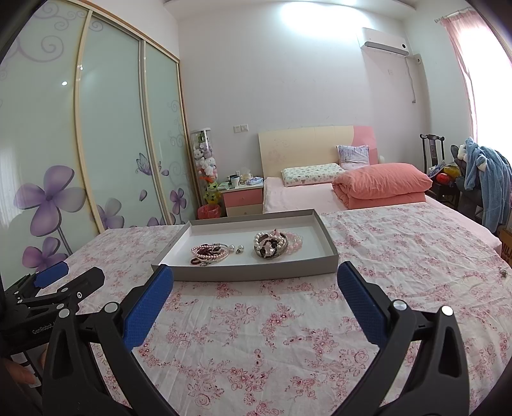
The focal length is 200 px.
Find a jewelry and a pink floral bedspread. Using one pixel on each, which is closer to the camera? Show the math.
Jewelry: at (271, 244), depth ≈ 38.1 cm
Pink floral bedspread: at (267, 347), depth ≈ 18.4 cm
Compare the depths: 18.4 < 38.1
Closer: pink floral bedspread
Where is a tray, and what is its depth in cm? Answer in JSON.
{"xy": [315, 236], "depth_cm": 40.9}
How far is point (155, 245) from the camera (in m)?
0.47
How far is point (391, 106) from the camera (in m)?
1.97
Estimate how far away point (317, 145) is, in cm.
218.7
